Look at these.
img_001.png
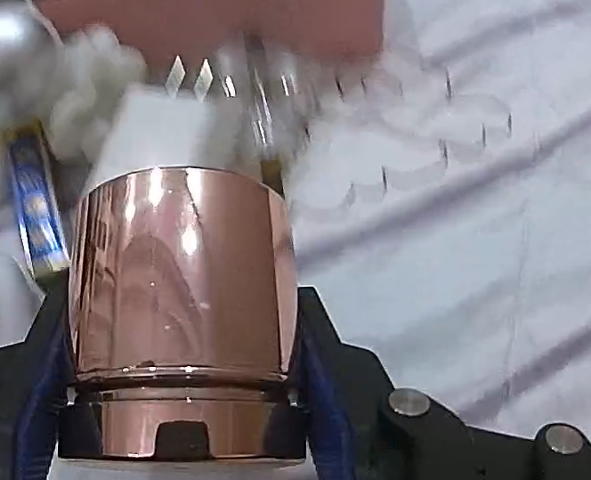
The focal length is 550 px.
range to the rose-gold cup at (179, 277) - 4 inches
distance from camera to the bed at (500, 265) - 7 inches
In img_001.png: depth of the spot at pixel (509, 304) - 7 inches
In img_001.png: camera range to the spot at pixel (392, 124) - 8 inches
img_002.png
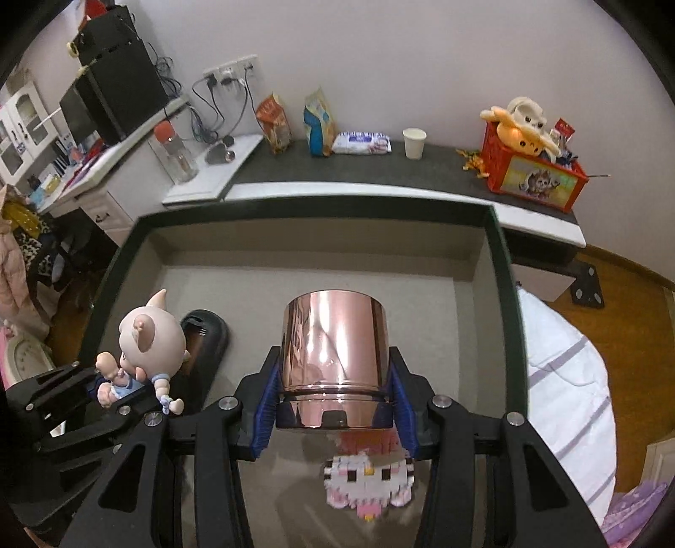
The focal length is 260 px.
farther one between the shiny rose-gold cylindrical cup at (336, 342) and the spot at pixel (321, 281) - The spot at pixel (321, 281)
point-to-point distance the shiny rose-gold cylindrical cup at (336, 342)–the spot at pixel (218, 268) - 6 inches
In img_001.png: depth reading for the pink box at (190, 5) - 8 inches
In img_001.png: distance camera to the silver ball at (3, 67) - 6 inches
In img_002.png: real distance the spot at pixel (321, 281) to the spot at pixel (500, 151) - 27 inches
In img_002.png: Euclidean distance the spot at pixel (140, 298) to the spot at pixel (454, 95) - 37 inches
